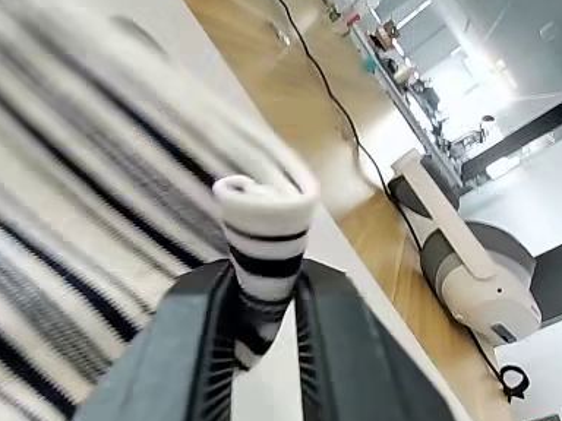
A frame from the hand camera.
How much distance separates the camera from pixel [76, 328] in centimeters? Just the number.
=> 11.0
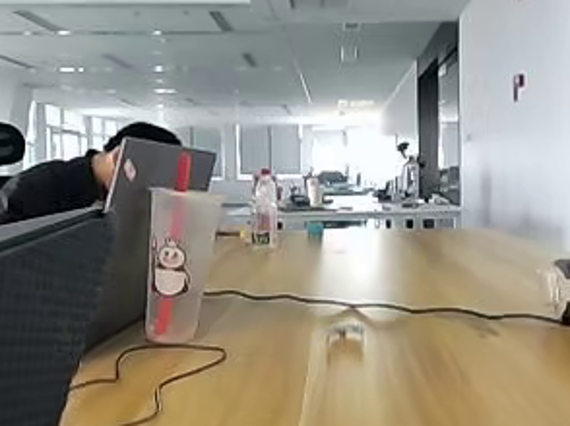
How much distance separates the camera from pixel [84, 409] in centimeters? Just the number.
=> 51.1
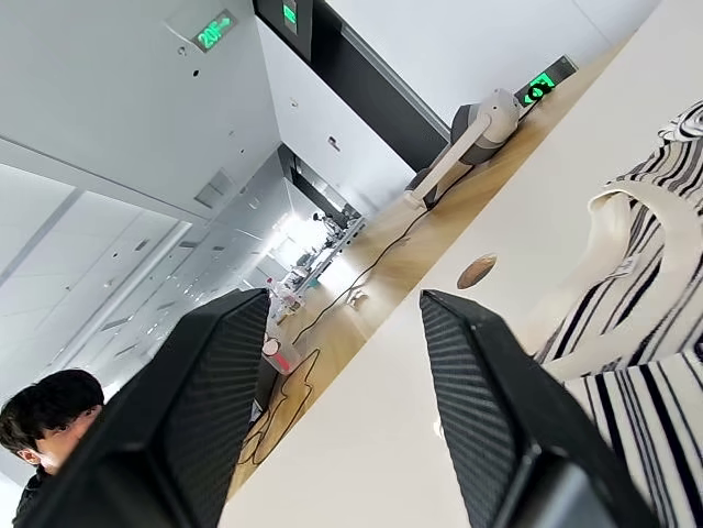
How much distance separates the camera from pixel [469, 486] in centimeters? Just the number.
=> 7.0
